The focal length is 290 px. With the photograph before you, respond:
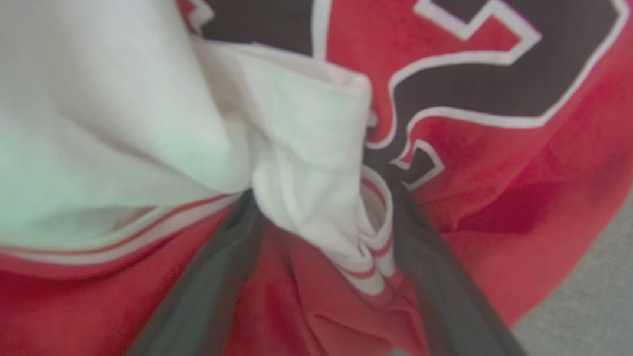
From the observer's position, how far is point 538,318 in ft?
0.33

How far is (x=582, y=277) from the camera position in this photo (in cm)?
10.0

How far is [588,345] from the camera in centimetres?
10.4

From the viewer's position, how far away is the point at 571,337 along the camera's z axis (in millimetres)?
103

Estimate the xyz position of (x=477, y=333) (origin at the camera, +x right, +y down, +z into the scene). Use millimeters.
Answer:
(32, 31, 56)

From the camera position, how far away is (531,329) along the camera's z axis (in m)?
0.10

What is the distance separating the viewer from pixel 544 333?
10.2 cm

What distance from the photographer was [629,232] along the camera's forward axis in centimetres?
9.8

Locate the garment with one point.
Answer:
(550, 172)

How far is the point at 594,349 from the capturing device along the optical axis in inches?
4.12
